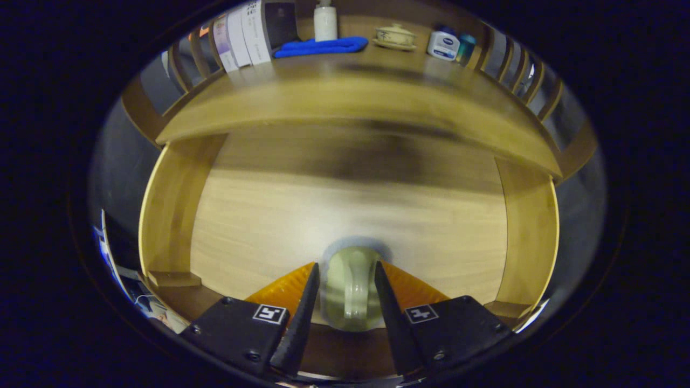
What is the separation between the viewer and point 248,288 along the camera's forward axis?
0.488ft

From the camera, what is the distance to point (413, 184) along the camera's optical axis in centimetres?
20.1

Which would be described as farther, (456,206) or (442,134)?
(456,206)

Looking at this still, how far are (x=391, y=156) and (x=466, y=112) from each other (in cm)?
12.3

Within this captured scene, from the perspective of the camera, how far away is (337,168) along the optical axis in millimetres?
210

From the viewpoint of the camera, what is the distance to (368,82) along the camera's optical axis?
119 millimetres

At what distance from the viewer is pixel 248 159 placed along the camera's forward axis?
21.9cm

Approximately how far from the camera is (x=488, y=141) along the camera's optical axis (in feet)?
0.317

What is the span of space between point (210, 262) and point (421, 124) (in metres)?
0.288

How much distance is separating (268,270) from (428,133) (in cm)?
21.1

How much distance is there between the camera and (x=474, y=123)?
103 millimetres

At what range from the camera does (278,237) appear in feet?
0.579

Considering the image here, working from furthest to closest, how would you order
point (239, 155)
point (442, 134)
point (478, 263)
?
1. point (239, 155)
2. point (478, 263)
3. point (442, 134)

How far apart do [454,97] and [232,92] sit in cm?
24.0

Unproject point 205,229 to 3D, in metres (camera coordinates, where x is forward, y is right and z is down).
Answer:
(0.176, -0.206, 0.053)

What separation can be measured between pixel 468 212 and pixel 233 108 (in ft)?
0.968

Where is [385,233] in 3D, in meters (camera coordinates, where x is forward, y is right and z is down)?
(0.180, 0.038, 0.045)

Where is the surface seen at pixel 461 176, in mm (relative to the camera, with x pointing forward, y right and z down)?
(206, 156, -33)

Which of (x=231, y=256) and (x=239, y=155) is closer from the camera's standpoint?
(x=231, y=256)

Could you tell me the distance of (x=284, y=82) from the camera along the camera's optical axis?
0.399 feet

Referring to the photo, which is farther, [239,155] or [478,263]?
[239,155]

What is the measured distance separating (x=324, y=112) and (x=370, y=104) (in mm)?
32

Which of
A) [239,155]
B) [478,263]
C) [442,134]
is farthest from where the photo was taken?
[239,155]
